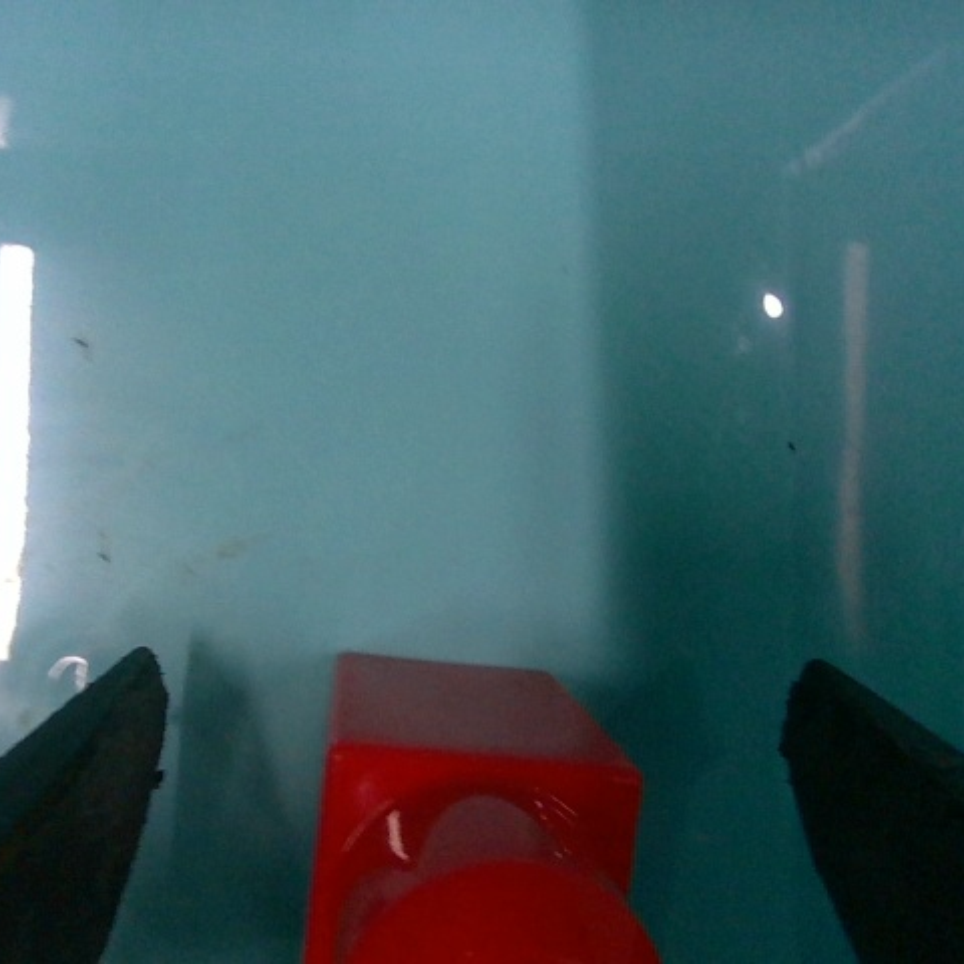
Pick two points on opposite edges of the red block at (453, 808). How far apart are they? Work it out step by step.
Actual size ≈ 3.3 cm
Edges: (320, 808), (639, 808)
Apparent size = 639 - 320 = 319 px
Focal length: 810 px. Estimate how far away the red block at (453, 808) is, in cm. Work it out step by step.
Depth = focal length × actual size / apparent size = 810 × 3.3 / 319 = 8.4 cm
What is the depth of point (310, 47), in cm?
11.1
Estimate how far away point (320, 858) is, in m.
0.084
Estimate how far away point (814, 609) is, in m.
0.118
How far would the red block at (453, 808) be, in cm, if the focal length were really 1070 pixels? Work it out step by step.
Depth = focal length × actual size / apparent size = 1070 × 3.3 / 319 = 11.1 cm
